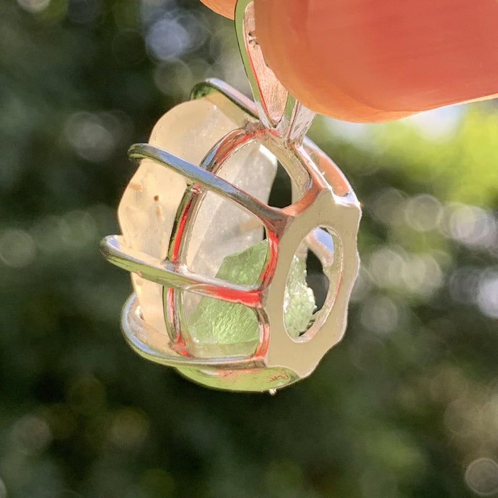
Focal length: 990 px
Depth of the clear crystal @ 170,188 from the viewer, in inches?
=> 2.4
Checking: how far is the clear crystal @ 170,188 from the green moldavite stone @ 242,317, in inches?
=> 0.4
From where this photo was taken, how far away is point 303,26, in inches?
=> 2.0
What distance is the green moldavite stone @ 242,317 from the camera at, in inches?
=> 2.5
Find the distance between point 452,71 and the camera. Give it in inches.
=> 2.0
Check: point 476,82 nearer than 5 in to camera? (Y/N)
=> Y
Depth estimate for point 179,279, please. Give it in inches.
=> 2.3
